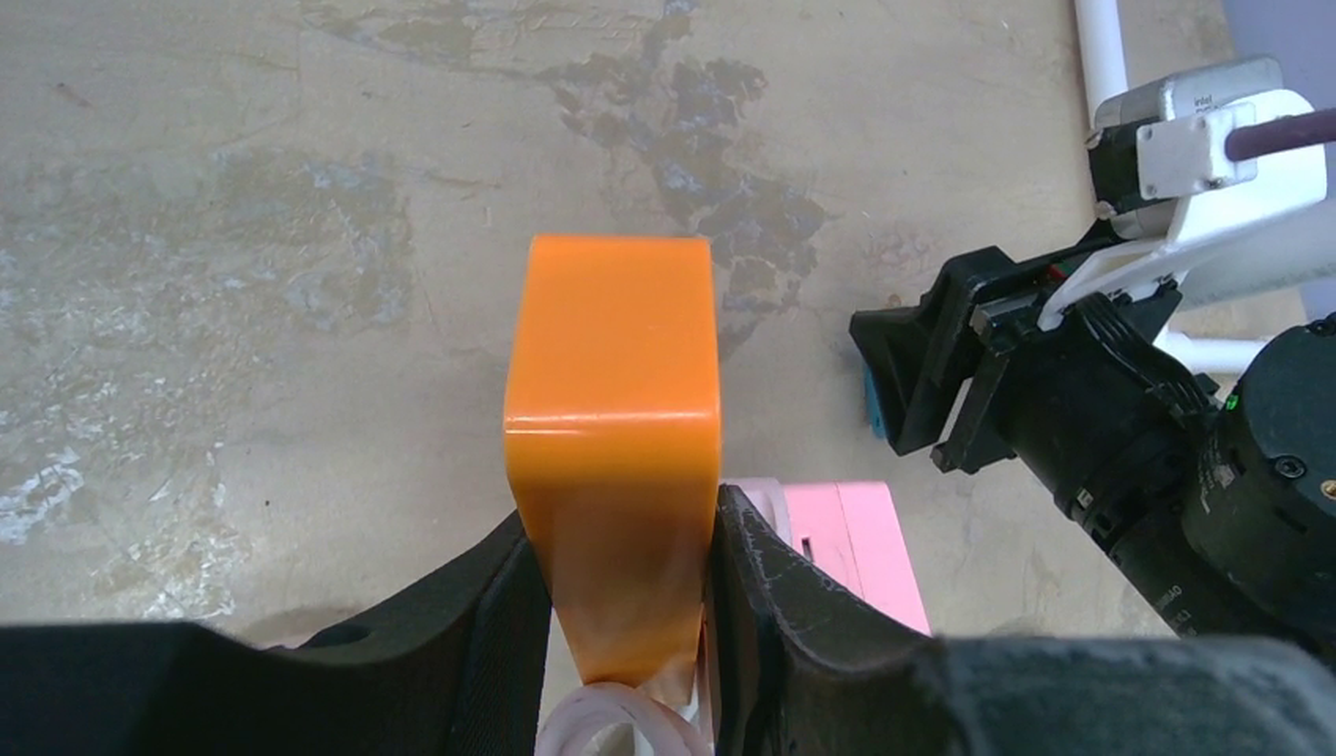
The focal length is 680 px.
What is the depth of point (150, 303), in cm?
25.8
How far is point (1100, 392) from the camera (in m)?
0.22
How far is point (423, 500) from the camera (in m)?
0.29
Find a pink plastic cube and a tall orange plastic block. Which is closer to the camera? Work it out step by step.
Pink plastic cube: at (859, 542), depth ≈ 18.5 cm
Tall orange plastic block: at (616, 339), depth ≈ 10.0 cm
Depths: 10.0 < 18.5
Answer: tall orange plastic block
